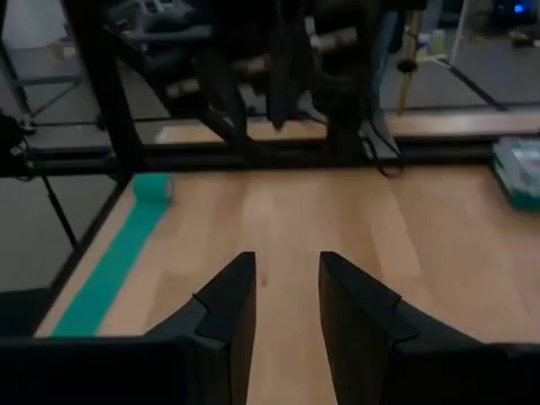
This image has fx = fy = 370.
The range from the camera to the spot at 42,332 is 376 millimetres.
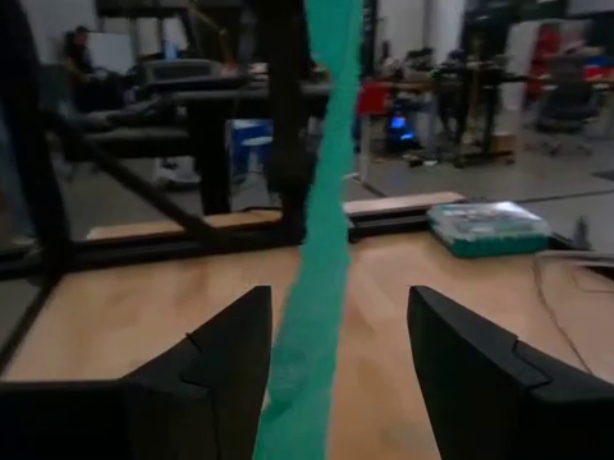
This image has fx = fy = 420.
The range from the camera to the spot at 586,151 is 4972 millimetres.
